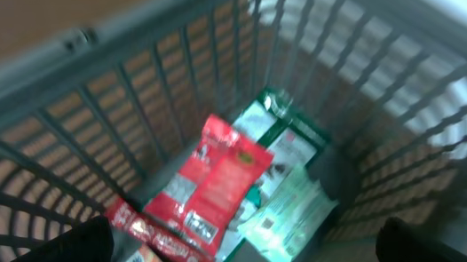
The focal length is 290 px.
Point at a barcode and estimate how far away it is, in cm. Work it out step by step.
Location: (202, 228)
Edge pixels: (187, 218), (213, 236)
Size in pixels = √((213 − 187)² + (236 − 218)²) = 32 px
Actual size ≈ 4.1 cm
Distance = focal length × actual size ÷ size in pixels = 290 × 4.1 ÷ 32 = 37.2 cm
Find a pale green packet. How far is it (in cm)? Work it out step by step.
Location: (280, 228)
Edge pixels: (261, 252), (321, 187)
Size in pixels = √((321 − 261)² + (252 − 187)²) = 88 px
Actual size ≈ 12.4 cm
Distance = focal length × actual size ÷ size in pixels = 290 × 12.4 ÷ 88 = 40.9 cm
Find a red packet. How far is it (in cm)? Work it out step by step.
Location: (194, 205)
Edge pixels: (180, 230), (243, 135)
Size in pixels = √((243 − 180)² + (230 − 135)²) = 114 px
Actual size ≈ 16.0 cm
Distance = focal length × actual size ÷ size in pixels = 290 × 16.0 ÷ 114 = 40.7 cm
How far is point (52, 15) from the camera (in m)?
0.431
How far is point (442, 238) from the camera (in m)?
0.173
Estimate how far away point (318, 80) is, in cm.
40.8
